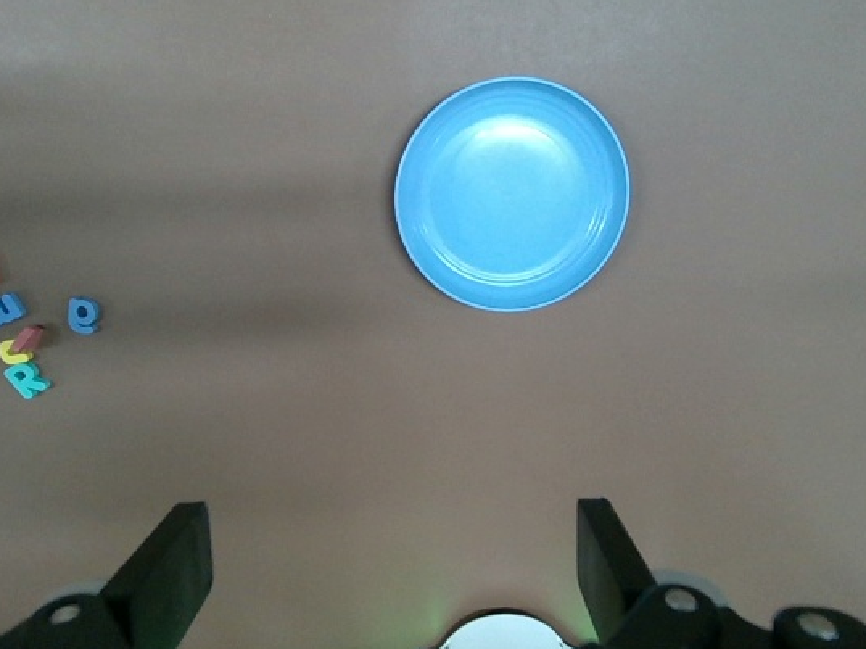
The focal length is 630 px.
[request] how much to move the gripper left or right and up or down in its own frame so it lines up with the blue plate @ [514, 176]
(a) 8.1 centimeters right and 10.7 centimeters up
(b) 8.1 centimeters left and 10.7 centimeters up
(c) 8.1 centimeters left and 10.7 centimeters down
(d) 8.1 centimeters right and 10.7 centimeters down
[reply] (a)
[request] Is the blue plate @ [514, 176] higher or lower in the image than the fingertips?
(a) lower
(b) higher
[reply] (b)
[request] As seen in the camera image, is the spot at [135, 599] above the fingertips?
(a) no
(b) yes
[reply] (a)
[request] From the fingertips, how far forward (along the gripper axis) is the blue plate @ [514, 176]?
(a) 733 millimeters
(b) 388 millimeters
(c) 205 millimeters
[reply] (b)
